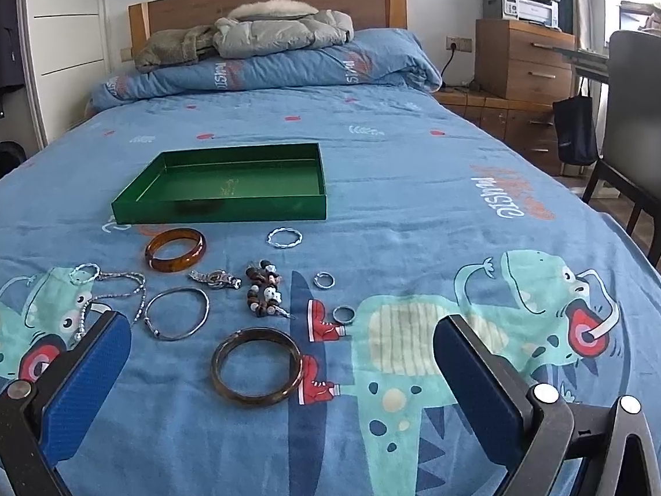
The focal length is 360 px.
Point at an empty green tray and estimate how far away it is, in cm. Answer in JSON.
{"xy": [216, 212], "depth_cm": 45.9}
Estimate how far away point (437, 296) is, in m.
0.315
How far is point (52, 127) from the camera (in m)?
1.449
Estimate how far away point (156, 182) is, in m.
0.605
